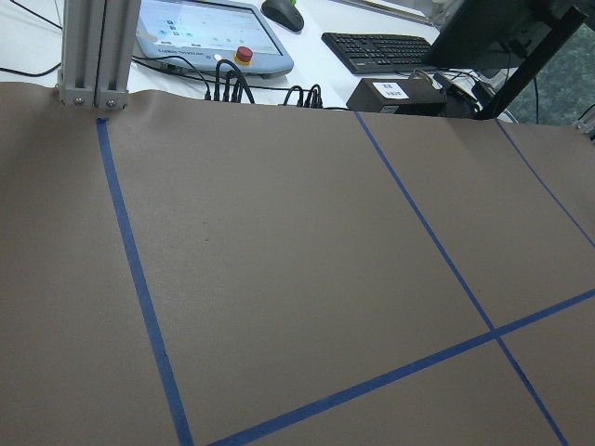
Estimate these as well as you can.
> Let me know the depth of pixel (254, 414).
About 35.7 centimetres
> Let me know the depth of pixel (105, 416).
About 31.1 centimetres
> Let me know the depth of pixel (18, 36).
About 64.4 centimetres
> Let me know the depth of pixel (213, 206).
About 46.8 centimetres
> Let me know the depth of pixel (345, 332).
About 44.4 centimetres
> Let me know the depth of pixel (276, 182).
About 53.3 centimetres
